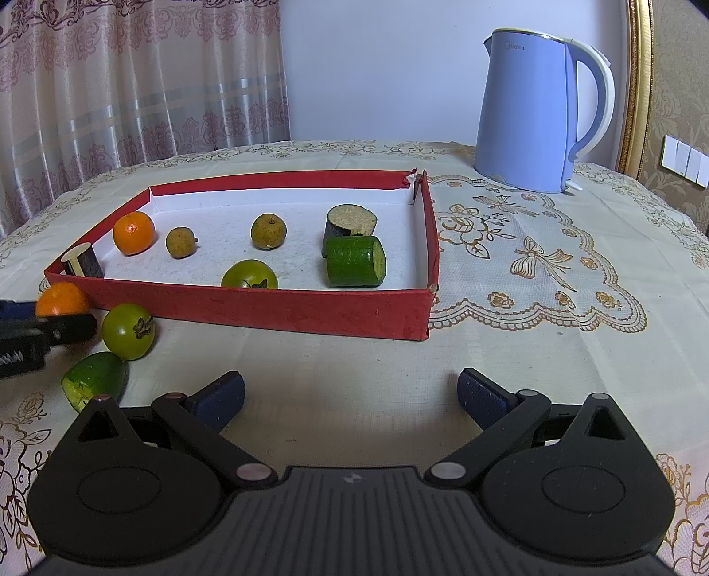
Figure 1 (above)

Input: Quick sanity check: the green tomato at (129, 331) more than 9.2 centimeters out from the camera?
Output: Yes
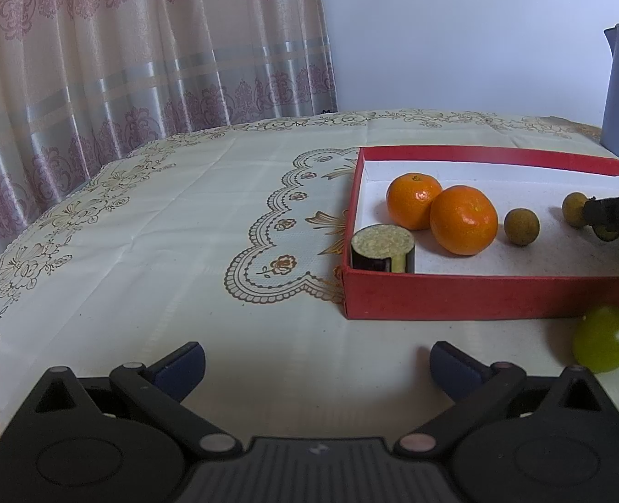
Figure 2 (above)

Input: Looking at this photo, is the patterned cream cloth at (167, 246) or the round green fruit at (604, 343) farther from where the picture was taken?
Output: The patterned cream cloth, by depth.
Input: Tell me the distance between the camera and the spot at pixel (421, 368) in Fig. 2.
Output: Somewhere near 14.5 centimeters.
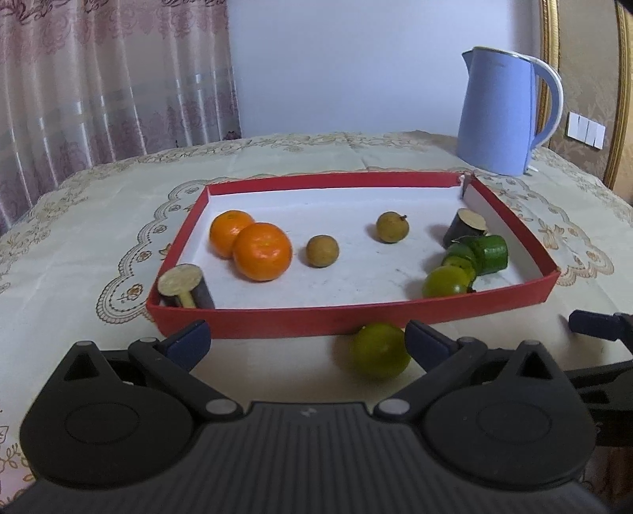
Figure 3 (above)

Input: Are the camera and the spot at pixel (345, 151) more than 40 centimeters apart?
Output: Yes
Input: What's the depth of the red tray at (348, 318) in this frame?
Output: Its depth is about 17.0 centimeters.
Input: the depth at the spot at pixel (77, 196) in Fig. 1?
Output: 49.1 centimeters or so.
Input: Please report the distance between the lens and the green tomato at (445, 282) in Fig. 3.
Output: Depth: 18.3 centimeters.
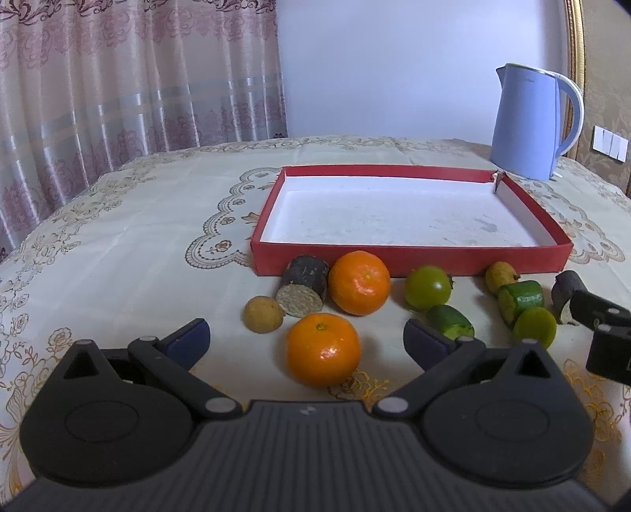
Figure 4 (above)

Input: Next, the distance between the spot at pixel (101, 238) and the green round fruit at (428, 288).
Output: I'd say 38.2 centimeters.
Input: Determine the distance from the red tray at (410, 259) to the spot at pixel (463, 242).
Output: ~10.0 centimeters
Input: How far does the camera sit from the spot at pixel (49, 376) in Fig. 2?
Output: About 7.4 centimeters from the camera.
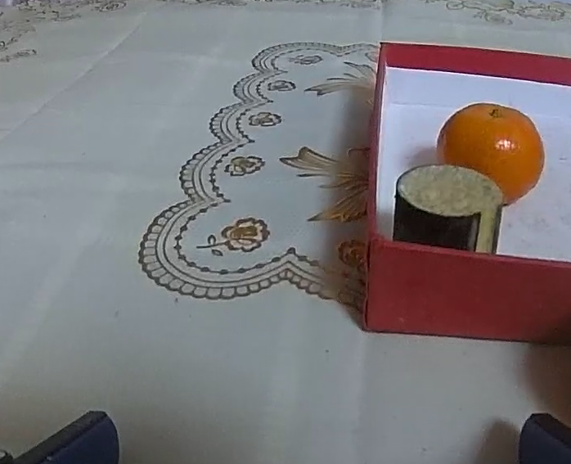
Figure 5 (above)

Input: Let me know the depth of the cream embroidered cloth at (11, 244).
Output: 22.9 centimeters or so.
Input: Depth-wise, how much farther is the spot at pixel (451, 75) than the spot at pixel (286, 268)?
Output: The gap is 9.9 centimeters.
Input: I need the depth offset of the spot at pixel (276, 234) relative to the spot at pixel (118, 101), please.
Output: Something like -11.9 centimeters.
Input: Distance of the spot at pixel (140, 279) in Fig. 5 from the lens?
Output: Approximately 20.9 centimeters.
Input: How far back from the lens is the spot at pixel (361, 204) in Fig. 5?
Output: Estimated at 24.3 centimeters.
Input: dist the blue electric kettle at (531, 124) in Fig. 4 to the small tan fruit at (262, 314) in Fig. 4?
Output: It comes to 57.9 centimeters.
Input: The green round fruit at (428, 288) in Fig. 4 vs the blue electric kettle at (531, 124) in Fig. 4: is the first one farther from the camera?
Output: No
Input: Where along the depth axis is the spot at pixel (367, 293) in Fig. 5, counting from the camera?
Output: Maybe 17.5 centimeters.
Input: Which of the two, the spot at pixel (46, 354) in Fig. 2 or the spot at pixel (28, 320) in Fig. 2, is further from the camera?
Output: It's the spot at pixel (28, 320) in Fig. 2.
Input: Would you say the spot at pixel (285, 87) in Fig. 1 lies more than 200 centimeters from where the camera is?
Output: No
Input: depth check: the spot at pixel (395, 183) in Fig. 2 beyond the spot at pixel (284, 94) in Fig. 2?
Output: No
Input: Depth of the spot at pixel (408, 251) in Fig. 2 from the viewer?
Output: Estimated at 16.2 centimeters.
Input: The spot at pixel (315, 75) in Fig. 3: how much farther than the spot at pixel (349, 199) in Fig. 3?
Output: Roughly 68.4 centimeters.
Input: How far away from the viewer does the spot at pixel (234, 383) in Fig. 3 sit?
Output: Around 15.9 centimeters.
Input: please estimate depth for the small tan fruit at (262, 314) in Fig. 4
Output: Approximately 18.5 centimeters.
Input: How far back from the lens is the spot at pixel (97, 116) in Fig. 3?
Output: Somewhere near 66.4 centimeters.
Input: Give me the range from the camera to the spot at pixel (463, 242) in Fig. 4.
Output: Estimated at 27.3 centimeters.
